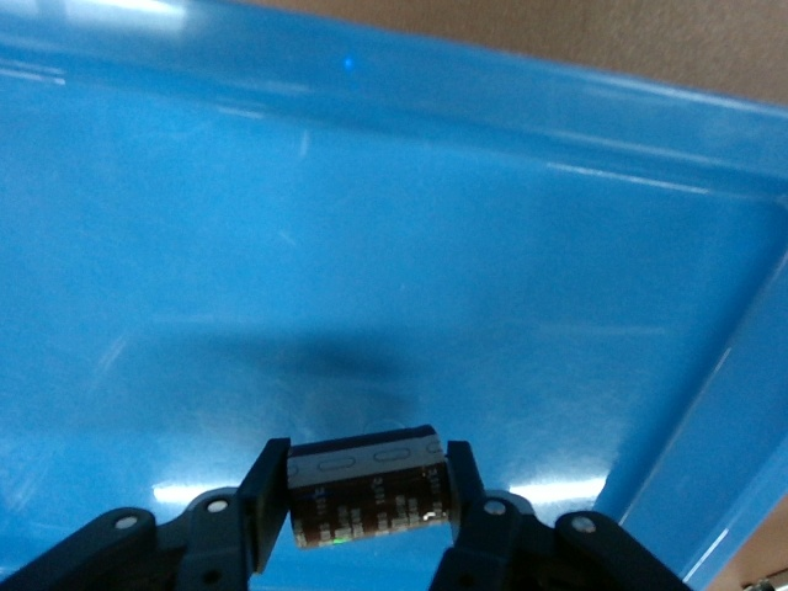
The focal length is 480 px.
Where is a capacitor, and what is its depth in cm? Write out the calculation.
Pixel: (382, 483)
Edges: (290, 499), (447, 474)
Size in pixels = √((447 − 290)² + (499 − 474)²) = 159 px
Physical size ≈ 4.4 cm
Depth = focal length × physical size ÷ size in pixels = 480 × 4.4 ÷ 159 = 13.3 cm
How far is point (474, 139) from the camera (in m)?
0.131
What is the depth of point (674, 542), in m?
0.192
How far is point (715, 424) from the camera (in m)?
0.175
